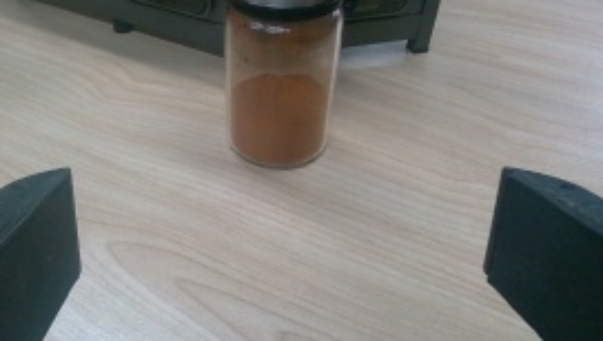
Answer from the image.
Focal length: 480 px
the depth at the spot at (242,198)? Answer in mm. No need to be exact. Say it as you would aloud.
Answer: two hundred fifty-six millimetres
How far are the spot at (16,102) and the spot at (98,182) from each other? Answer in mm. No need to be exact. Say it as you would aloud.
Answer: one hundred five millimetres
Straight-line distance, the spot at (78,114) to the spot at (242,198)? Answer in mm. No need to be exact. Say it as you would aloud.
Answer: one hundred thirty millimetres
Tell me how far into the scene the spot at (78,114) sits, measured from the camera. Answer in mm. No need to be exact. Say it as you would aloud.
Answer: two hundred ninety-seven millimetres
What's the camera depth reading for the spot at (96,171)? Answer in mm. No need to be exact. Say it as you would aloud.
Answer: two hundred sixty millimetres
